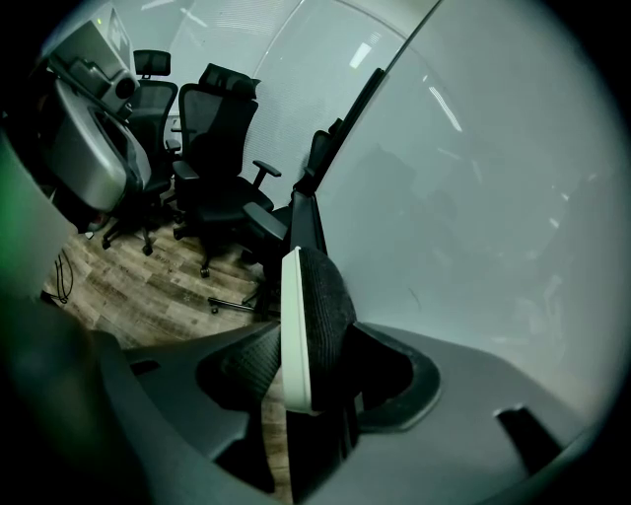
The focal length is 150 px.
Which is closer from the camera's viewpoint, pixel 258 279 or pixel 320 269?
pixel 320 269

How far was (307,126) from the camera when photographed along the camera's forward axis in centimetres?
91.4

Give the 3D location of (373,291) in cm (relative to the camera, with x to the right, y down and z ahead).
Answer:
(4.1, 3.0, 10.0)

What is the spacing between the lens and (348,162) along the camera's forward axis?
0.20 m

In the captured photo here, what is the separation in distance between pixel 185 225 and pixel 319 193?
39.82 inches

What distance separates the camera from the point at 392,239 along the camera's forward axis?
97mm

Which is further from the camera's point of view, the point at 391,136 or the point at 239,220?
the point at 239,220

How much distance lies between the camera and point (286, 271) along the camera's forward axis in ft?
0.37

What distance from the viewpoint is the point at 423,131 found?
0.285 feet

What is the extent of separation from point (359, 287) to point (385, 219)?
0.189ft

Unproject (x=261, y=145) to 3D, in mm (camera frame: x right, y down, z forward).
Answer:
(-422, -812, 980)

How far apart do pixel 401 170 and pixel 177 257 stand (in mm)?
1059

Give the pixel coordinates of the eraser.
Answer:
(314,326)

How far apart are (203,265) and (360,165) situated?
924mm

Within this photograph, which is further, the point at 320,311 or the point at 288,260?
the point at 288,260

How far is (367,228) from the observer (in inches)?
4.98

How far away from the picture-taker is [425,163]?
0.272ft

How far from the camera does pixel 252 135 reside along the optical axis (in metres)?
0.92
